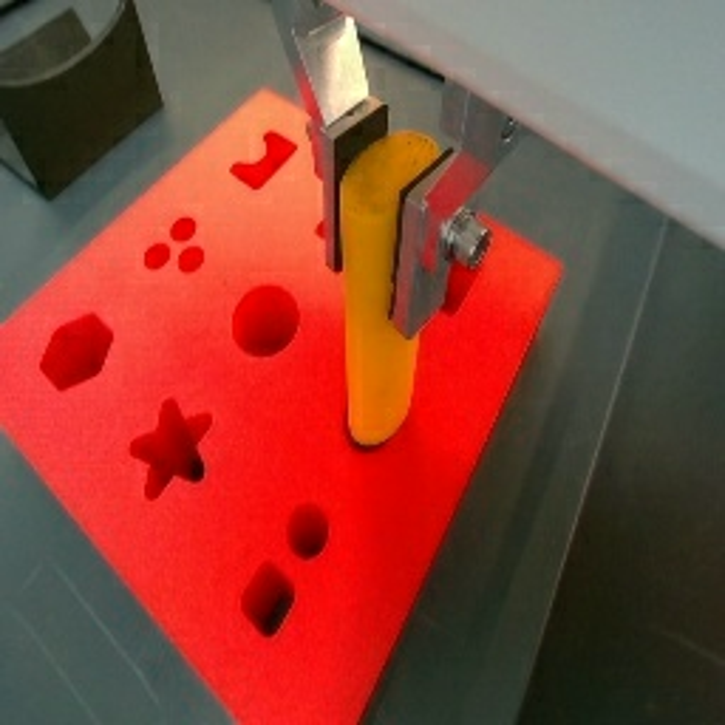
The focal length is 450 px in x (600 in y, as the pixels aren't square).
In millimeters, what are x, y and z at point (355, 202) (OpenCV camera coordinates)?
(0, -34, 124)

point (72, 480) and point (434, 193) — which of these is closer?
point (434, 193)

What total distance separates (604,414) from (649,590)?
11.0 centimetres

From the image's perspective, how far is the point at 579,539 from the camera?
22.9cm

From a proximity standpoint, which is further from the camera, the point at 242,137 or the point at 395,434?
the point at 242,137

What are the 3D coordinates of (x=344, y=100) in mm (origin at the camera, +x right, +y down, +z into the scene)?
(-3, -58, 128)

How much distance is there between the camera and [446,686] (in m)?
0.204

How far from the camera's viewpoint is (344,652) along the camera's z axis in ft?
0.546

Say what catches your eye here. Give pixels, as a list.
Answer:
- red block (429, 567)

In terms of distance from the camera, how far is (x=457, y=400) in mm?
213

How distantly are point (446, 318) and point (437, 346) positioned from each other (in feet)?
0.049

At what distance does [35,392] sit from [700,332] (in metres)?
0.335

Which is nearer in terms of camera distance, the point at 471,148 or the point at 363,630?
the point at 471,148

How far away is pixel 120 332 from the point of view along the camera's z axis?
22.8 cm

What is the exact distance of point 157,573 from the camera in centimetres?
17.8

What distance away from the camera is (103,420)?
0.678ft

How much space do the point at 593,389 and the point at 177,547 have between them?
24.4 centimetres

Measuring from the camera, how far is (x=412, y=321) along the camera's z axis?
13.4 cm
